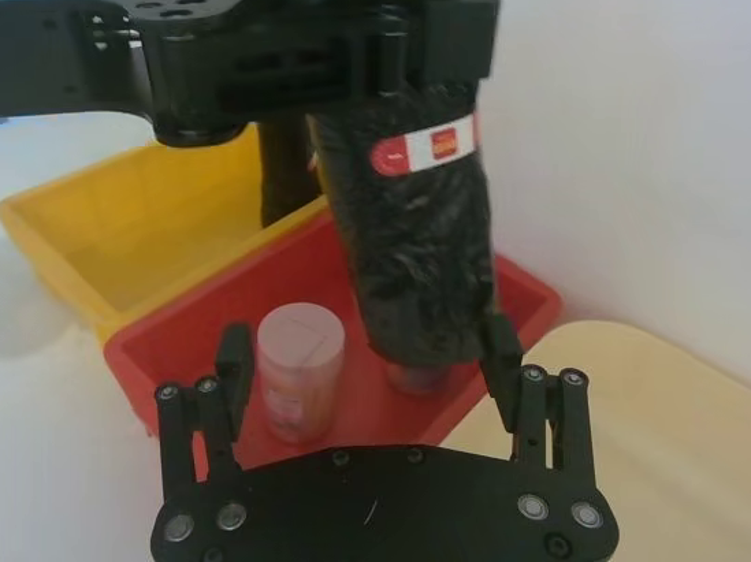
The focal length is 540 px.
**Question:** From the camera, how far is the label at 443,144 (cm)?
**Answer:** about 15.2 cm

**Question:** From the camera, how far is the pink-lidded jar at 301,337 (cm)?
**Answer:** about 30.2 cm

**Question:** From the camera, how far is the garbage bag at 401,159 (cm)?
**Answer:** about 15.2 cm

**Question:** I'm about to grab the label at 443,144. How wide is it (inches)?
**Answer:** about 0.4 in

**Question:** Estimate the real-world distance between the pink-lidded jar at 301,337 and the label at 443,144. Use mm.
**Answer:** about 179 mm

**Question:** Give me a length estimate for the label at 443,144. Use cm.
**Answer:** about 3.2 cm

